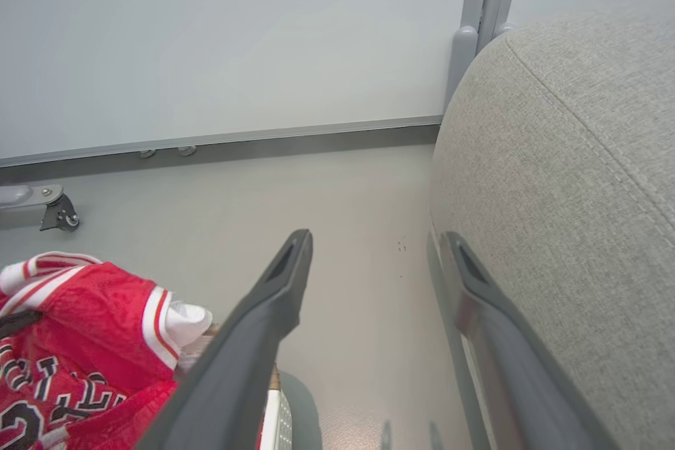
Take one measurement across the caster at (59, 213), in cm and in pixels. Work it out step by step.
Actual span ≈ 6.5 cm
Opposite edges: (59, 229), (61, 195)
Apparent span = √((61 − 59)² + (229 − 195)²) = 34 px
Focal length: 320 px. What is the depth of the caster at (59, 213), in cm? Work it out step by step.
Distance = focal length × actual span / apparent span = 320 × 6.5 / 34 = 61.2 cm
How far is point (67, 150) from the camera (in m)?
0.631
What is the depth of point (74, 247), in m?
0.579
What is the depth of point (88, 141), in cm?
61.8
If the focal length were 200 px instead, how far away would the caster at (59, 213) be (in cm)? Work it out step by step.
Distance = focal length × actual span / apparent span = 200 × 6.5 / 34 = 38.2 cm
